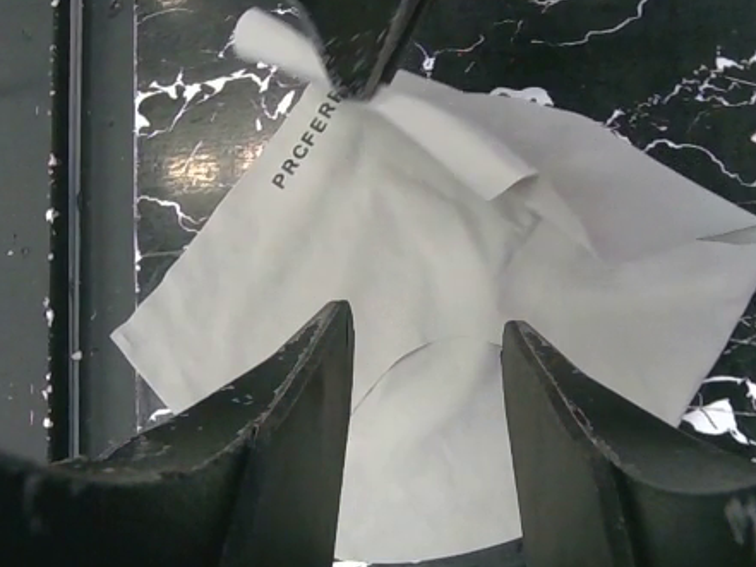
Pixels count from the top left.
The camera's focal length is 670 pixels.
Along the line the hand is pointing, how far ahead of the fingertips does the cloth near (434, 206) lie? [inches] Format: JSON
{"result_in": 5.0}
